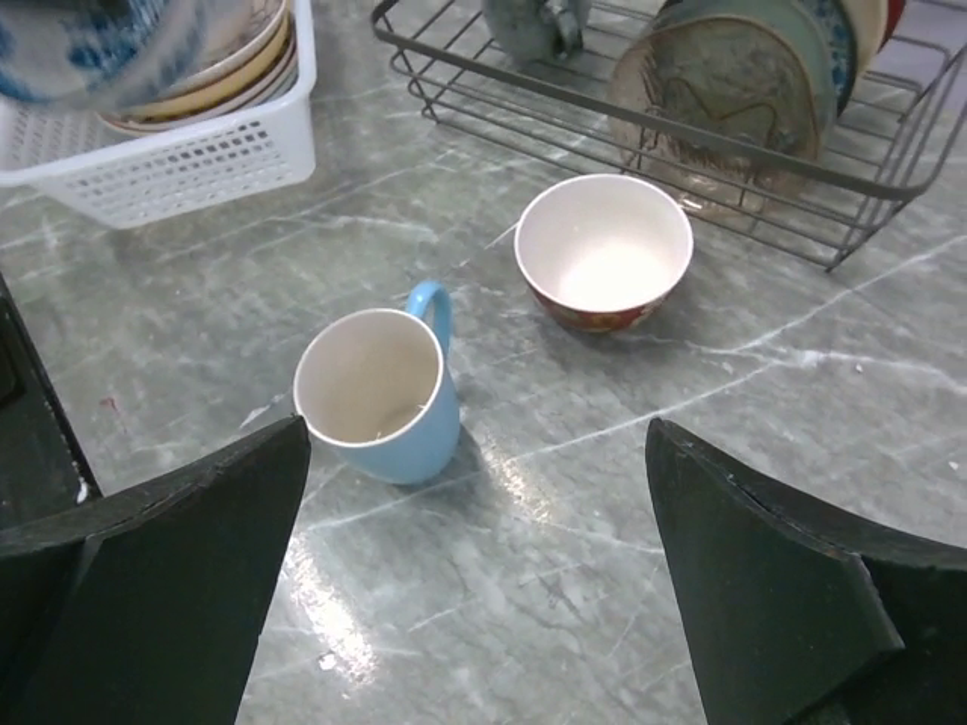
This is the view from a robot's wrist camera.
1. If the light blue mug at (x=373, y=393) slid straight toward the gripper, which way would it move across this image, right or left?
Right
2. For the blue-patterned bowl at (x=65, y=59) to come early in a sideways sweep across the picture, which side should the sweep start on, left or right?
Left
